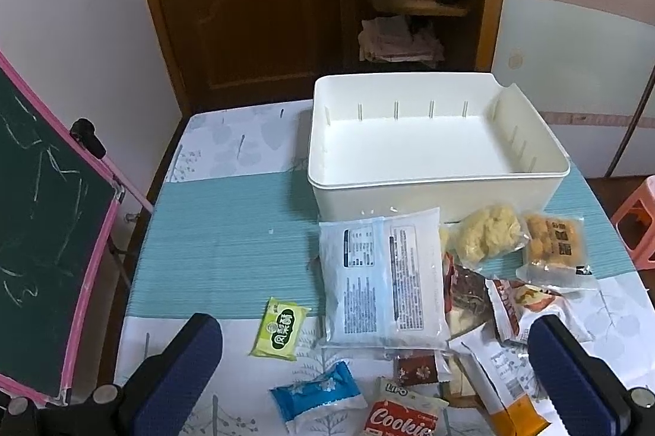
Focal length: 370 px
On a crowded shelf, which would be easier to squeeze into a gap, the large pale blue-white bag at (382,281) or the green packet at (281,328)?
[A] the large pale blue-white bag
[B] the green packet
B
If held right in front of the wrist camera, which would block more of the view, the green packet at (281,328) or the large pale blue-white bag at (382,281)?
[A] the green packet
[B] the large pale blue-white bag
B
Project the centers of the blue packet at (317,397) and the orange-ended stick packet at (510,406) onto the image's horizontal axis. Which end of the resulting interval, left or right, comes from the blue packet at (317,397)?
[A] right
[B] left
B
